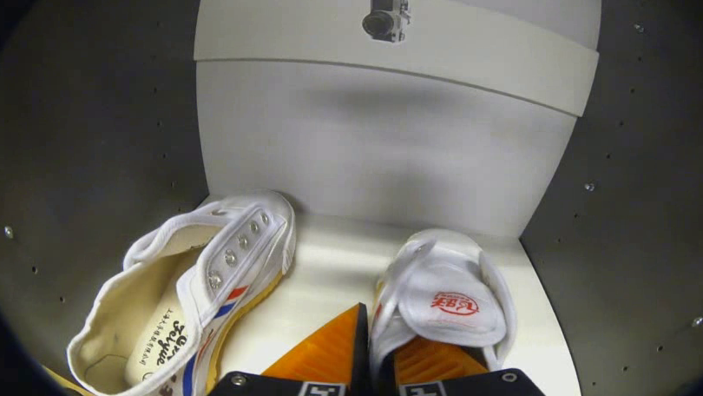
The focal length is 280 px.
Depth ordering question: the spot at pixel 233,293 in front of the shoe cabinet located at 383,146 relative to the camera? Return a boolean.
True

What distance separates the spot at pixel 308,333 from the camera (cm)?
Around 16.4 cm

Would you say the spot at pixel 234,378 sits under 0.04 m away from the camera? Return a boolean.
False

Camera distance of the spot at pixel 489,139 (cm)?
Around 20.4 cm

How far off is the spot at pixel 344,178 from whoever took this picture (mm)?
Around 244 mm

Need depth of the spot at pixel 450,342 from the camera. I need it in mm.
Around 97 mm

